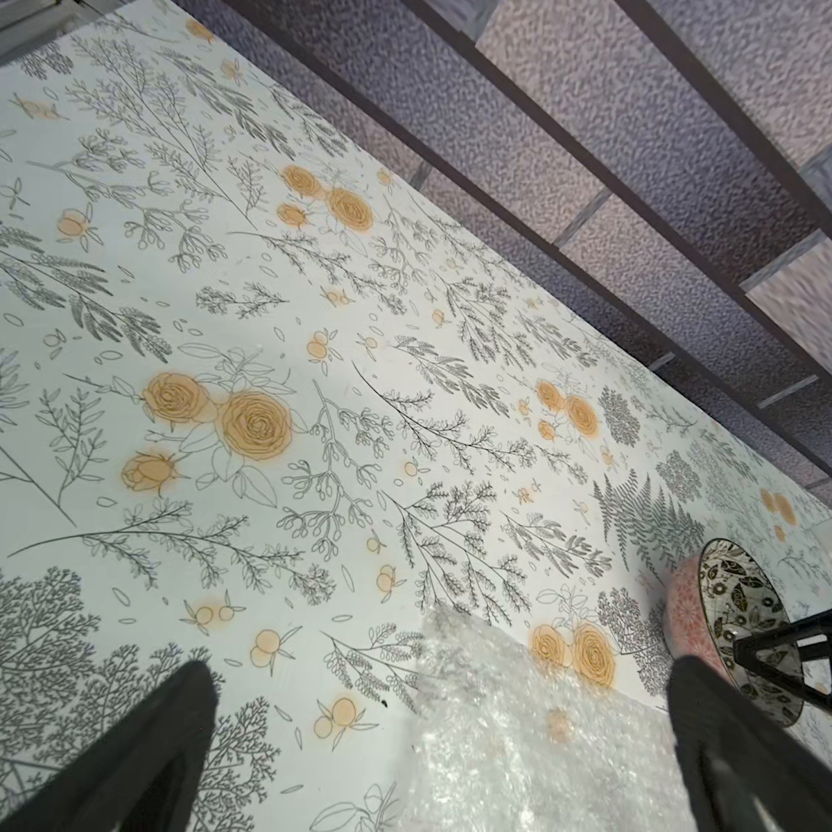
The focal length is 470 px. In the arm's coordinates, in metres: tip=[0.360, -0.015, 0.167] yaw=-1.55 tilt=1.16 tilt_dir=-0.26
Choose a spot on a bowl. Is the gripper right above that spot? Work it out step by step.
Bowl: pixel (728, 613)
Spot straight below the gripper: (248, 722)
Error right in the image ≈ 0.358 m
Error up in the image ≈ 0.082 m
Image right, in the arm's axes = (cos(yaw), sin(yaw)) = (cos(-1.55), sin(-1.55)) = (0.021, -1.000)
Image up, in the arm's axes = (-sin(yaw), cos(yaw)) = (1.000, 0.021)
Move = error right * image right + error up * image up = 0.358 * (0.021, -1.000) + 0.082 * (1.000, 0.021) = (0.090, -0.356) m
Goal = tip + move = (0.360, -0.015) + (0.090, -0.356) = (0.450, -0.371) m
Distance to move = sqrt(0.090^2 + (-0.356)^2) = 0.367 m
Lined up (within 0.02 m)? 0.367 >= 0.02, so no
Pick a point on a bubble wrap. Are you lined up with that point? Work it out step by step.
Bubble wrap: pixel (519, 721)
Spot straight below the gripper: (248, 722)
Error right in the image ≈ 0.149 m
Error up in the image ≈ 0.006 m
Image right, in the arm's axes = (cos(yaw), sin(yaw)) = (cos(-1.55), sin(-1.55)) = (0.021, -1.000)
Image up, in the arm's axes = (-sin(yaw), cos(yaw)) = (1.000, 0.021)
Move = error right * image right + error up * image up = 0.149 * (0.021, -1.000) + 0.006 * (1.000, 0.021) = (0.009, -0.149) m
Goal = tip + move = (0.360, -0.015) + (0.009, -0.149) = (0.369, -0.164) m
Distance to move = sqrt(0.009^2 + (-0.149)^2) = 0.149 m
Lined up (within 0.02 m)? 0.149 >= 0.02, so no
